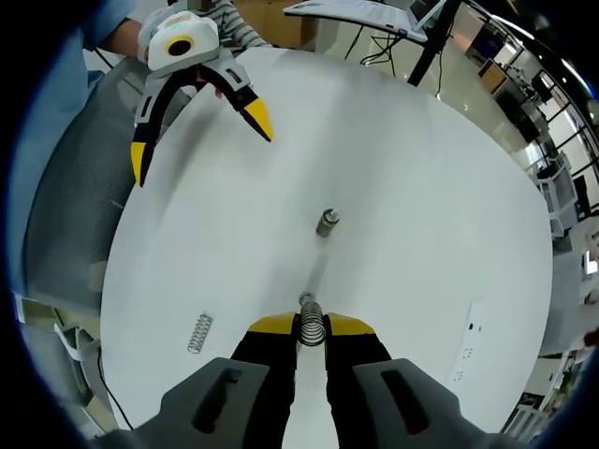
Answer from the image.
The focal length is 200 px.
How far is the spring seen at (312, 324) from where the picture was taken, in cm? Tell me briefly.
Depth: 10.8 cm.
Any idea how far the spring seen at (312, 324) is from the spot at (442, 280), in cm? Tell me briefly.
Roughly 22.0 cm in a straight line.
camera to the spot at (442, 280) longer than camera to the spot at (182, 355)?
Yep.
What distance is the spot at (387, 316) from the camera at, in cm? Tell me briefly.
Maybe 20.9 cm.
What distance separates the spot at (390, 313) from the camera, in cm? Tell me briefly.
Approximately 21.0 cm.
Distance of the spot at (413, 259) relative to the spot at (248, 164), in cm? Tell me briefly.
Straight line: 24.8 cm.
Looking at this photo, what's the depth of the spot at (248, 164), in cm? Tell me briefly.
The camera is 24.3 cm from the spot at (248, 164).
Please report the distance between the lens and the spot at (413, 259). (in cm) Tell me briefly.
22.9 cm, roughly.
